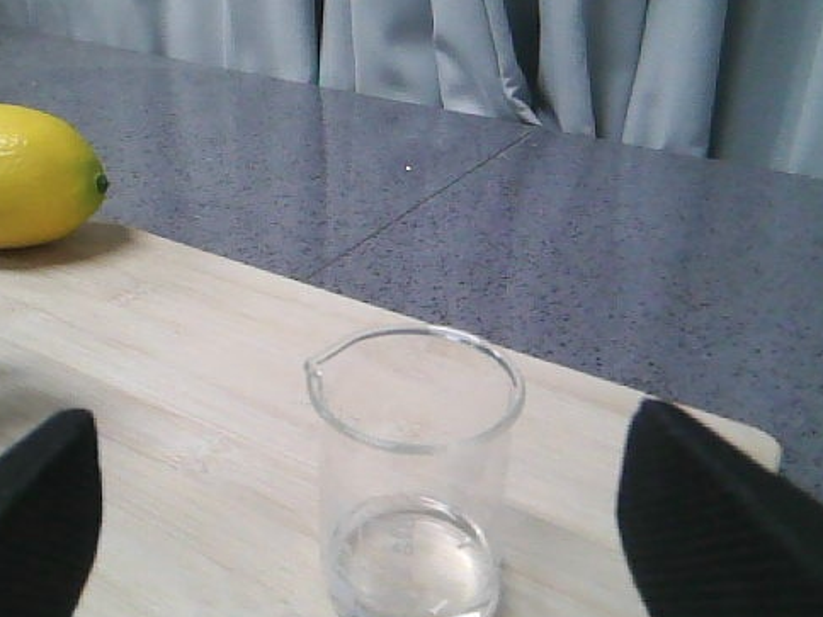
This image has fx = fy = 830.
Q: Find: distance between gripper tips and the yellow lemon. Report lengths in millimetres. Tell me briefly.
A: The separation between the fingertips and the yellow lemon measures 276 millimeters.
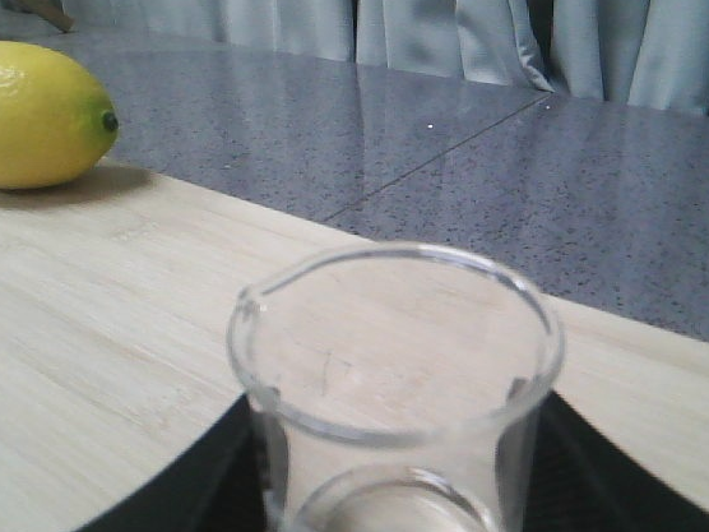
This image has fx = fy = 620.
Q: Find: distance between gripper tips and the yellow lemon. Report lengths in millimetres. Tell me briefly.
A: The separation between the fingertips and the yellow lemon measures 216 millimeters.
